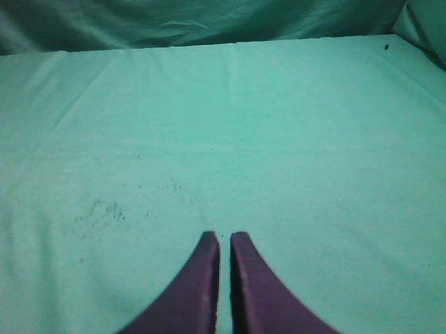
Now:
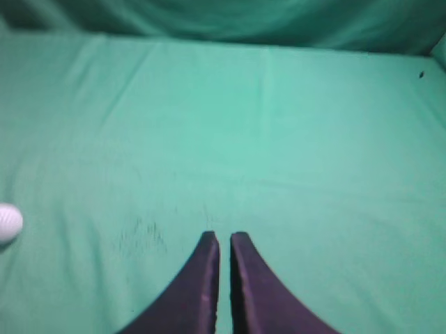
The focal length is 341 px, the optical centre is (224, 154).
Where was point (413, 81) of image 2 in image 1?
[379, 53]
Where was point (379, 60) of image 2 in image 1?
[343, 41]
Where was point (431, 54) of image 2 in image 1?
[392, 31]
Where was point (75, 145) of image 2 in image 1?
[27, 142]
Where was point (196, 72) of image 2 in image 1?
[160, 69]
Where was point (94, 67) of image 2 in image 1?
[52, 77]
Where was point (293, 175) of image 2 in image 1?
[267, 141]
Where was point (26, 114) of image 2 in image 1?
out of view
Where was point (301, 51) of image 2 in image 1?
[265, 42]
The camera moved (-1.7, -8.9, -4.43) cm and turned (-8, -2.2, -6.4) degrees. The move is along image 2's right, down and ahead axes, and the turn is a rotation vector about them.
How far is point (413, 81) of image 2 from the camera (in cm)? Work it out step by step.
In image 1: (379, 53)
Lens distortion: small
Without the rotation = (379, 53) rotated by (8, 2.2, 6.4) degrees = (417, 17)
Disparity in y = 17 - 81 = -64 px
Pixels from centre = 17 - 154 = -137 px
Depth = (focal length × move down - pixels from centre × move ahead) / disparity = (341 × (-8.9) - (-137) × (-4.43)) / (-64) = (-3034.9 - 606.91) / (-64) = -3641.81 / (-64) = 56.9 cm
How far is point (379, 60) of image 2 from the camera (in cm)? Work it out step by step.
In image 1: (343, 41)
Lens distortion: small
Without the rotation = (343, 41) rotated by (8, 2.2, 6.4) degrees = (381, -1)
Disparity in y = -1 - 60 = -61 px
Pixels from centre = -1 - 154 = -155 px
Depth = (focal length × move down - pixels from centre × move ahead) / disparity = (341 × (-8.9) - (-155) × (-4.43)) / (-61) = (-3034.9 - 686.65) / (-61) = -3721.55 / (-61) = 61.0 cm
